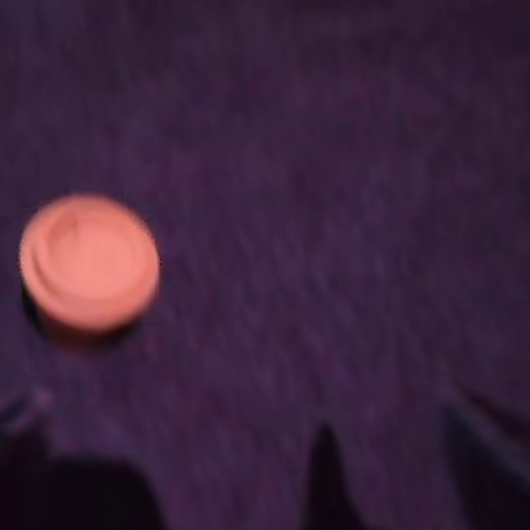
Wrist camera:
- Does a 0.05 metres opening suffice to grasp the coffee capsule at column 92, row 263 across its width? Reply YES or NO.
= YES
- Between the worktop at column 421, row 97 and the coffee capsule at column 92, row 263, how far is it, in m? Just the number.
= 0.16
